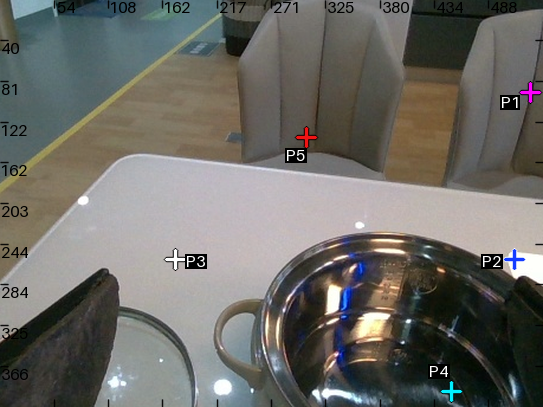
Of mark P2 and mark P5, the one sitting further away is mark P5.
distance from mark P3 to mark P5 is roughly 0.945 meters
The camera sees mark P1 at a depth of 1.291 meters.
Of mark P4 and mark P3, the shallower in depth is mark P4.
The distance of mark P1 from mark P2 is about 0.825 meters.
